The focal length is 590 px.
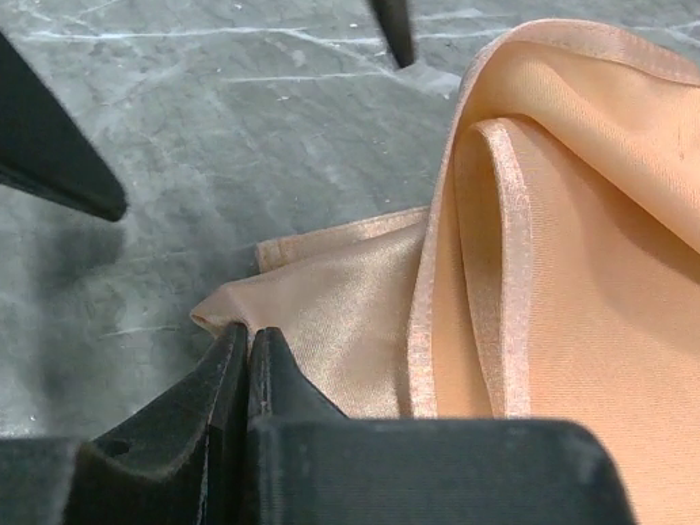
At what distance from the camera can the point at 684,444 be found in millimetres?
144

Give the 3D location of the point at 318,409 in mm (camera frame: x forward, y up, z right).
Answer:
(91, -23, -5)

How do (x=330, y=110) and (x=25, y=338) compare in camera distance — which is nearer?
(x=25, y=338)

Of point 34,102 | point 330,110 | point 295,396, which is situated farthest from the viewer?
point 330,110

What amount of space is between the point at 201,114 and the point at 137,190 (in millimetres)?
39

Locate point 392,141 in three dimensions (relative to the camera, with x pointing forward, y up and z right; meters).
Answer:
(0.202, 0.041, 0.014)

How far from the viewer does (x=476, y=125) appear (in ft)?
0.525

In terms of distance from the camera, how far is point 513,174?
15.3 centimetres

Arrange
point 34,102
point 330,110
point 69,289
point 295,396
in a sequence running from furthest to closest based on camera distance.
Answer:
point 330,110 > point 69,289 > point 34,102 > point 295,396

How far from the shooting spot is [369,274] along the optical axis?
160 mm

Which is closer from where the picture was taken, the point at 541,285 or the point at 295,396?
the point at 295,396

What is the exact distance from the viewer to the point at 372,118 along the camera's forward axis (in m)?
0.207

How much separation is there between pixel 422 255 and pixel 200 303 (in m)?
0.062

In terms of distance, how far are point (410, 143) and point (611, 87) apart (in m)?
0.061

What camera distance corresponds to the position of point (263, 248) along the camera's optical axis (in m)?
0.173

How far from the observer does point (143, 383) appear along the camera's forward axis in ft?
0.487

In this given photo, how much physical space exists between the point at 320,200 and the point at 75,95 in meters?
0.102

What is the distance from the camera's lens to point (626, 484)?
138 millimetres

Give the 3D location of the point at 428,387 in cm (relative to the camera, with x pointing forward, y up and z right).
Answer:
(14.5, -3.0, 1.8)

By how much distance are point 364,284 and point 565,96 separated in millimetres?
71

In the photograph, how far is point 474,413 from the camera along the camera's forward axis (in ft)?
0.473

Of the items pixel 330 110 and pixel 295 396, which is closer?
pixel 295 396

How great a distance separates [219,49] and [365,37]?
0.057m
